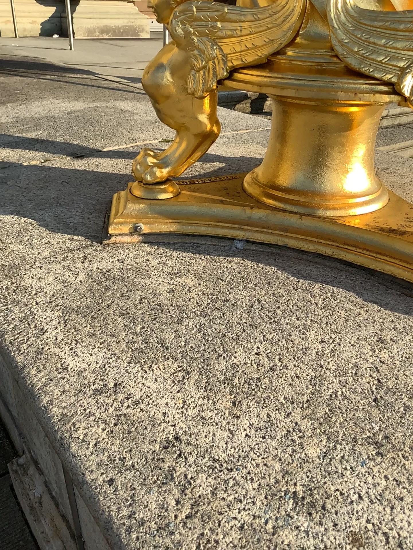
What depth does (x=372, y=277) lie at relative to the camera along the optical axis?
2.72ft

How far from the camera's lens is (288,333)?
688 mm

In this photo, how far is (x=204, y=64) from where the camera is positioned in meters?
0.81

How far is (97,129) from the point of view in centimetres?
174

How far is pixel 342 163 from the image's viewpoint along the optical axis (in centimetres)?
90

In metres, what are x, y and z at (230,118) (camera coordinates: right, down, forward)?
(0.11, -0.69, 2.10)

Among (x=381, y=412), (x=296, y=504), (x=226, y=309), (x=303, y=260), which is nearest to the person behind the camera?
(x=296, y=504)

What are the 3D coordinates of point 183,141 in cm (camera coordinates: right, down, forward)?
(-5, -26, 95)

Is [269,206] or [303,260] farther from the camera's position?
[269,206]

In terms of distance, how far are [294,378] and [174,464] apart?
20 centimetres

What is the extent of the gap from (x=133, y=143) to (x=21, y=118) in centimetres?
62

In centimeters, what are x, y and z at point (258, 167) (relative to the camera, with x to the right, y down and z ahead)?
(12, -23, 102)

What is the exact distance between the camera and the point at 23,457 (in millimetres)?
1679

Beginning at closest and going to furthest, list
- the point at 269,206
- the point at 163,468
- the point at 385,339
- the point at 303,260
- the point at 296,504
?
the point at 296,504, the point at 163,468, the point at 385,339, the point at 303,260, the point at 269,206

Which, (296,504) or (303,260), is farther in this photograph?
(303,260)

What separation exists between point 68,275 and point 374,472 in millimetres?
579

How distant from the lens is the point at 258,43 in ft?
2.45

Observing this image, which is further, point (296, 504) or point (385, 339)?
point (385, 339)

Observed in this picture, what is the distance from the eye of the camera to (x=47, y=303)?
2.47 ft

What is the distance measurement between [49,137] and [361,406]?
56.9 inches

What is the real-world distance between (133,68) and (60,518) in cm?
297

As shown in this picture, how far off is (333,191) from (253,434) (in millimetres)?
567

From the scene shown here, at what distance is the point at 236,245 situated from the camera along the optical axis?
0.92 metres
